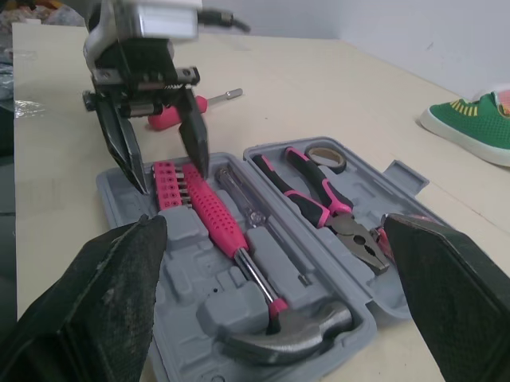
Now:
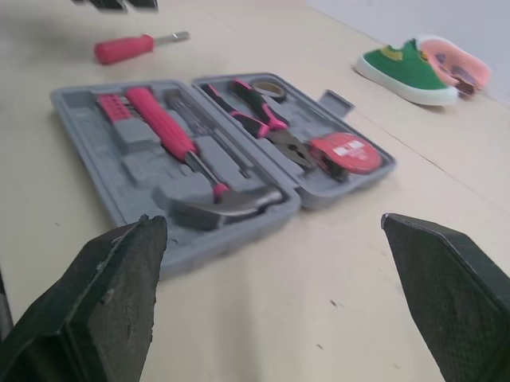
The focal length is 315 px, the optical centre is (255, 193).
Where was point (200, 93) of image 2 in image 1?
[252, 167]
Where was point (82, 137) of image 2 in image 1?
hidden
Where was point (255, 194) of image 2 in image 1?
[319, 316]
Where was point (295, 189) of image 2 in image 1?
[366, 304]
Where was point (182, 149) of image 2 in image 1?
[233, 246]
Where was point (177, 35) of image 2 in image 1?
[231, 93]
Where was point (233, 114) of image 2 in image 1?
[289, 195]
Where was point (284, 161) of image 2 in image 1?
[351, 263]
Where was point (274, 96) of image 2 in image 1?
[333, 166]
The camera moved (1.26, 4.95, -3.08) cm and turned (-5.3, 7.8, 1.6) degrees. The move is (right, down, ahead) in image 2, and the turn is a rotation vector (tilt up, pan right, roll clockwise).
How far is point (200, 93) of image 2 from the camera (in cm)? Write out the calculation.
In image 1: (252, 167)
Lens distortion: small
Without the rotation = (252, 167) rotated by (5.3, -7.8, -1.6) degrees = (207, 138)
Shift in y = 138 - 93 = 45 px
Pixels from centre = 138 - 193 = -55 px
Depth = (focal length * move down - pixels from centre * move ahead) / shift = (315 * 4.95 - (-55) * (-3.08)) / 45 = (1559.25 - 169.4) / 45 = 1389.85 / 45 = 30.9 cm
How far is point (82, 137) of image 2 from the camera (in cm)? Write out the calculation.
In image 1: hidden, so can't triangulate
Depth ≈ 21.9 cm
